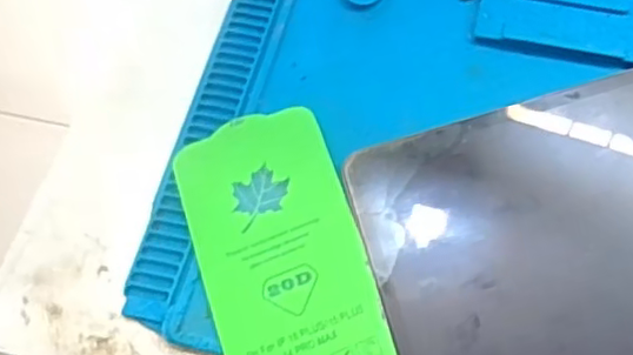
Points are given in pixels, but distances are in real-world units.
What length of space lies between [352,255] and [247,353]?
63 millimetres

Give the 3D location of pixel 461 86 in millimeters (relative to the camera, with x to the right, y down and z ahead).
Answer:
(77, -48, 373)

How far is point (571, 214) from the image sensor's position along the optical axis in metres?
0.331

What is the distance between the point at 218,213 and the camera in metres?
0.365

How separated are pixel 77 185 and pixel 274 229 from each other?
108 millimetres

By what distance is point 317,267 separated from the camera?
344 mm

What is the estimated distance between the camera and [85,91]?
4.186 ft

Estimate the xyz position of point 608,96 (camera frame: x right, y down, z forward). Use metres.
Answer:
(0.150, -0.041, 0.354)

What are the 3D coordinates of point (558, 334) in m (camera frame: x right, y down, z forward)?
(0.106, 0.069, 0.307)

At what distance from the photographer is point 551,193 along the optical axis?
337mm

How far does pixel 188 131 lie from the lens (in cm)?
39.0

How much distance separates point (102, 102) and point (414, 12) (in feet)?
3.138

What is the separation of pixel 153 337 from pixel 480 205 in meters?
0.163

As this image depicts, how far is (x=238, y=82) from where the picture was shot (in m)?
0.397

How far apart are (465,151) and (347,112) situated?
65mm

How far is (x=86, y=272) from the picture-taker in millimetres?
371

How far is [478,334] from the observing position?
31.5 centimetres

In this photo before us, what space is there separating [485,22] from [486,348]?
17.4cm
